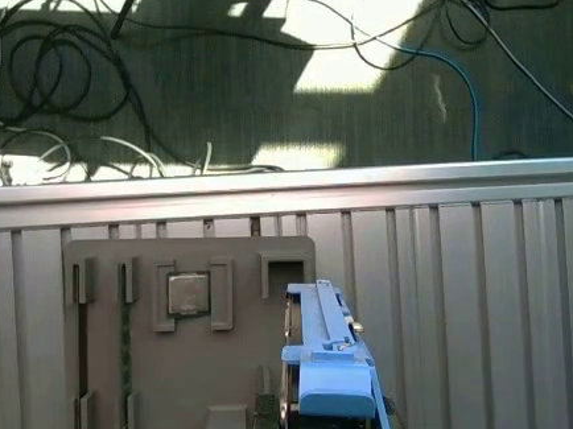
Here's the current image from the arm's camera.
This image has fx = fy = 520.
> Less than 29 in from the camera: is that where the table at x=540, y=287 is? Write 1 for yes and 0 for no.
1
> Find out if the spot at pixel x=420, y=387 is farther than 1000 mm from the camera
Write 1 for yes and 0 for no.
0
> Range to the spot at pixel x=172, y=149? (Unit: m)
1.292 m or so.
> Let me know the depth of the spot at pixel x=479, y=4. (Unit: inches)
Depth: 53.8 in.
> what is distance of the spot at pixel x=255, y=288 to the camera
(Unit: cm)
The depth is 44.1 cm.
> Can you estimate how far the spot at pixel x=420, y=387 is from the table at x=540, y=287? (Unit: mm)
Somewhere around 144 mm.
